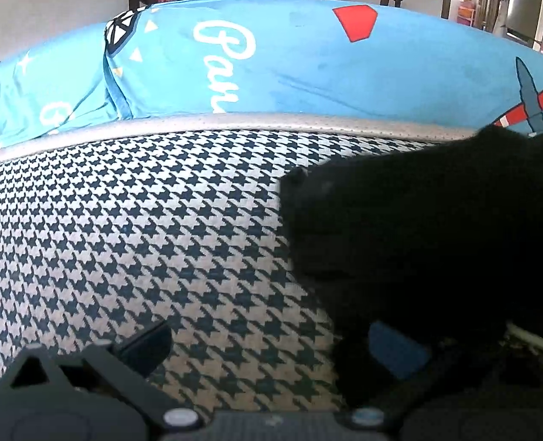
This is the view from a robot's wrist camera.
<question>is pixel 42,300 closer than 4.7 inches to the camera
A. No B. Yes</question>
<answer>A</answer>
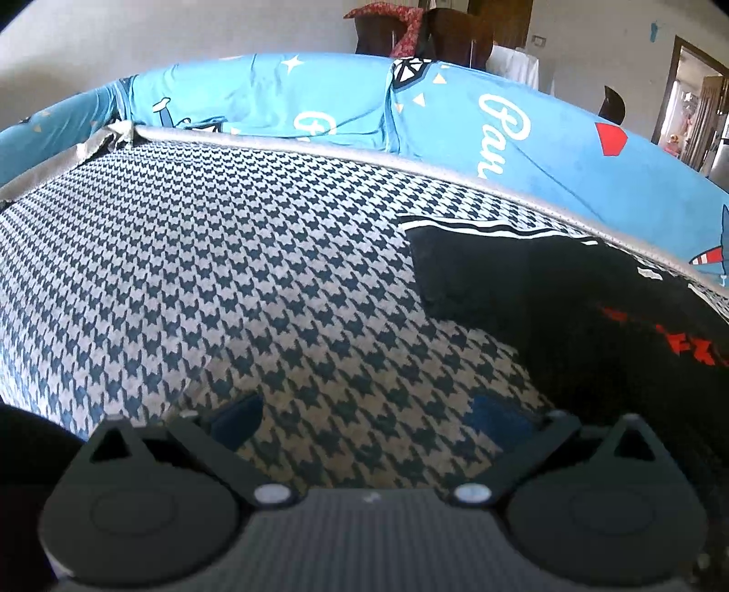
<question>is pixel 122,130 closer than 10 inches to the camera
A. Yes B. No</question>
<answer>B</answer>
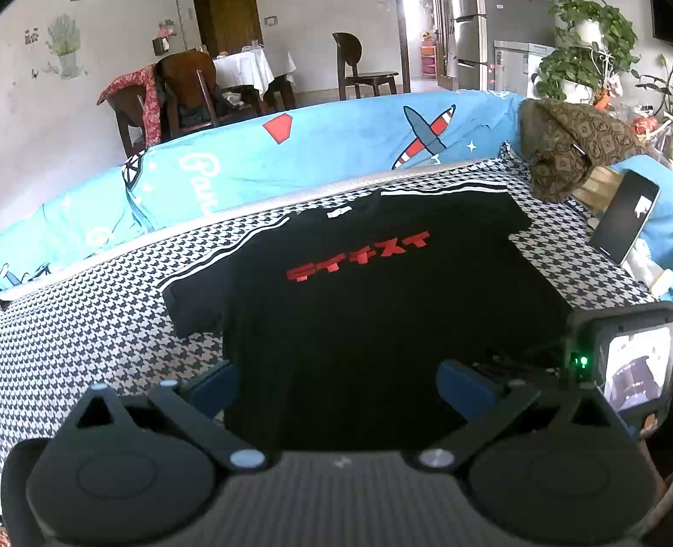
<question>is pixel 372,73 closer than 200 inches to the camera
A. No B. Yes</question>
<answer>B</answer>
